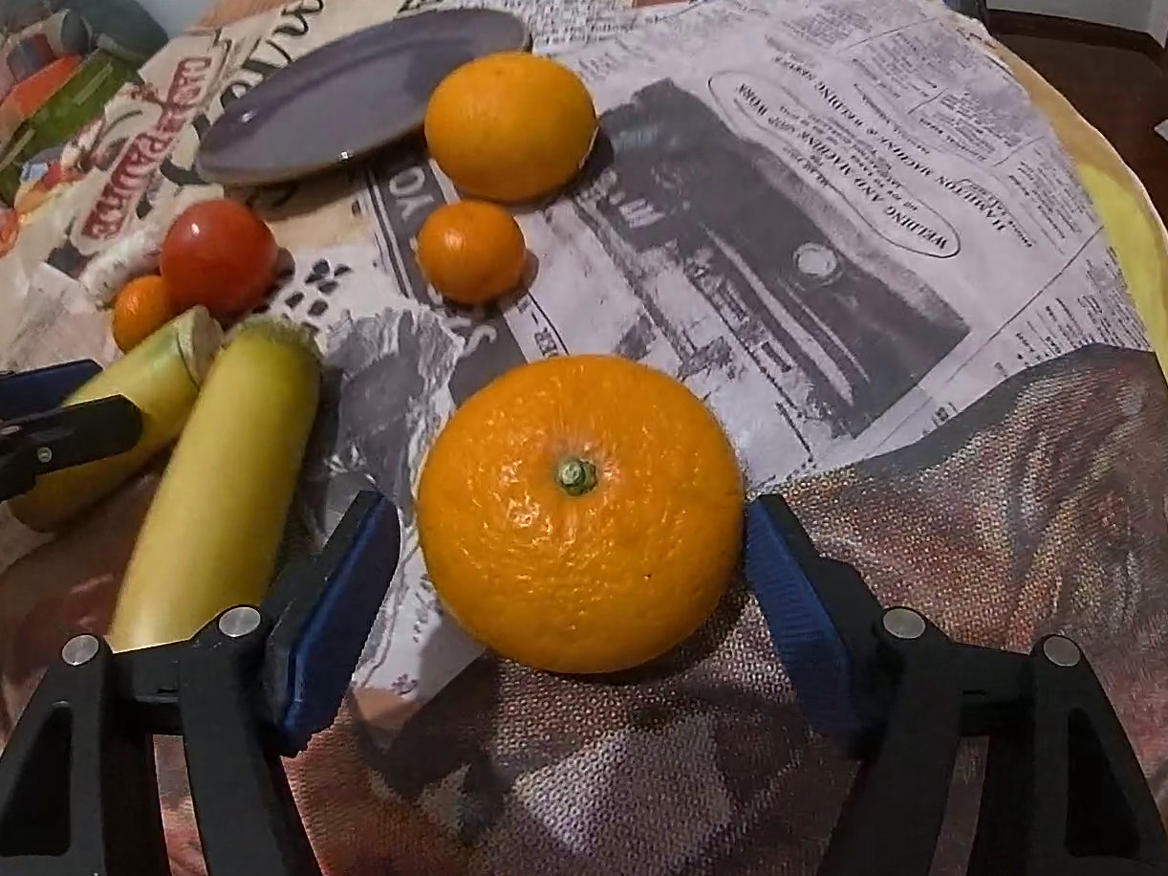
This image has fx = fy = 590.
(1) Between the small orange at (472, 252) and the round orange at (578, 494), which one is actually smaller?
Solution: small orange
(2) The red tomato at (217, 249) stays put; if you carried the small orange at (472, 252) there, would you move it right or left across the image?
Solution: left
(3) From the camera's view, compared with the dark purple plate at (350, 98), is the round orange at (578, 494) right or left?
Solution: right
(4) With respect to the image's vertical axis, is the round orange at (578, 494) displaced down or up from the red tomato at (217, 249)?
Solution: down
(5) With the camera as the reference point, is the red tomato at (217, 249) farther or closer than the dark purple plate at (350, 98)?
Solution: closer
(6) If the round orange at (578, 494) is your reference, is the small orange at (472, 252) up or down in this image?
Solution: up
